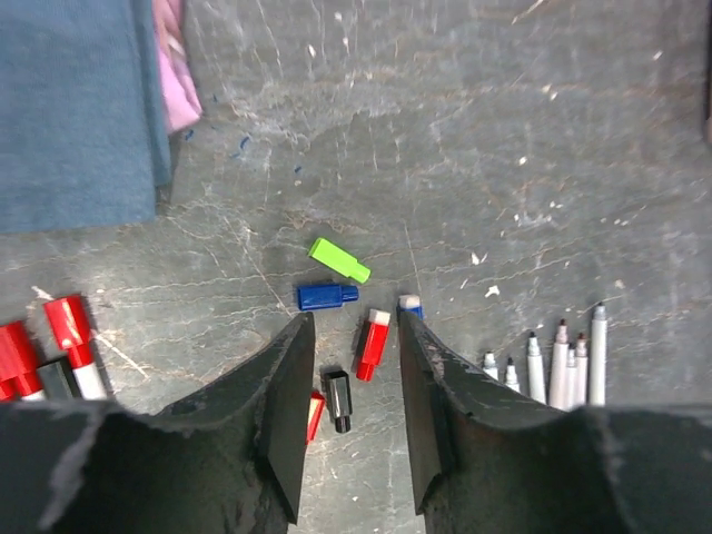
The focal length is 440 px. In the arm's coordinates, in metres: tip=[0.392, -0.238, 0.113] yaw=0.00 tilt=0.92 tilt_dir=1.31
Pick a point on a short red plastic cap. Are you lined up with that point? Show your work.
Short red plastic cap: at (68, 319)
Spot straight below the gripper: (304, 303)
Offset right in the image ~ -0.111 m
Offset up in the image ~ -0.004 m
Image right, in the arm's axes = (cos(yaw), sin(yaw)) = (cos(0.00), sin(0.00)) = (1.000, 0.000)
Image up, in the arm's axes = (-sin(yaw), cos(yaw)) = (0.000, 1.000)
Move = offset right * image right + offset up * image up = -0.111 * (1.000, 0.000) + (-0.004) * (0.000, 1.000) = (-0.111, -0.004) m
Target = tip + move = (0.392, -0.238) + (-0.111, -0.004) = (0.281, -0.242) m
Distance to move = sqrt((-0.111)**2 + (-0.004)**2) = 0.111 m
Lined up (within 0.02 m)? 0.111 >= 0.02, so no
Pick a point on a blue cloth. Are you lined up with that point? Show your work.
Blue cloth: at (85, 156)
Spot straight below the gripper: (304, 303)
Offset right in the image ~ -0.100 m
Offset up in the image ~ 0.068 m
Image right, in the arm's axes = (cos(yaw), sin(yaw)) = (cos(0.00), sin(0.00)) = (1.000, 0.000)
Image up, in the arm's axes = (-sin(yaw), cos(yaw)) = (0.000, 1.000)
Move = offset right * image right + offset up * image up = -0.100 * (1.000, 0.000) + 0.068 * (0.000, 1.000) = (-0.100, 0.068) m
Target = tip + move = (0.392, -0.238) + (-0.100, 0.068) = (0.292, -0.170) m
Distance to move = sqrt((-0.100)**2 + 0.068**2) = 0.121 m
Lined up (within 0.02 m)? 0.121 >= 0.02, so no
